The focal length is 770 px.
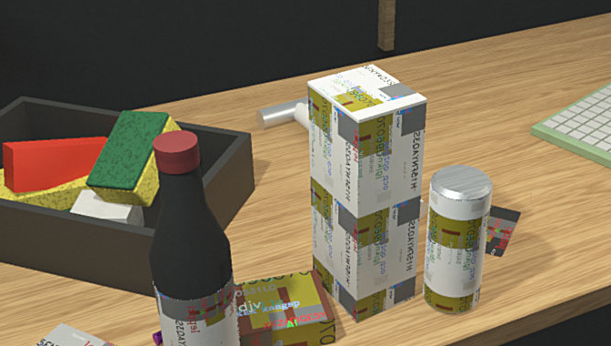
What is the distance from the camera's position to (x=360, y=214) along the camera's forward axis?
2.096ft

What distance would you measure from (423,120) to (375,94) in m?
0.045

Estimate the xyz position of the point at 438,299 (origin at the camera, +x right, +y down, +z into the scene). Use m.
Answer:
(0.121, 0.115, 0.701)

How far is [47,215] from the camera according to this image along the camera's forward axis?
2.403 feet

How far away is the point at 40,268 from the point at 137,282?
0.111 metres

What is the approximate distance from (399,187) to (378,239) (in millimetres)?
52

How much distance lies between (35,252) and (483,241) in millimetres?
430

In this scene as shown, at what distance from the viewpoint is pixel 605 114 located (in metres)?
0.990

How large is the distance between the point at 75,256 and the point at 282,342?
22.6 cm

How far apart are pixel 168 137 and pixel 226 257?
0.100m

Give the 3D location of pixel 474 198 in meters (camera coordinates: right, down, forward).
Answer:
(0.140, 0.022, 0.637)

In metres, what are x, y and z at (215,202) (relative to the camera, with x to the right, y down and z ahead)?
(-0.092, 0.030, 0.793)

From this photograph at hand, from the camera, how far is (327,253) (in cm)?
71.3

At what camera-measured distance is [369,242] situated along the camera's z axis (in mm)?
661

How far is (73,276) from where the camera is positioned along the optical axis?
766mm

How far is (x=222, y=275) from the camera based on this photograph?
22.44 inches

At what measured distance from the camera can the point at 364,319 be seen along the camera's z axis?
70.5 cm

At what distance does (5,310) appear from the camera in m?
0.733
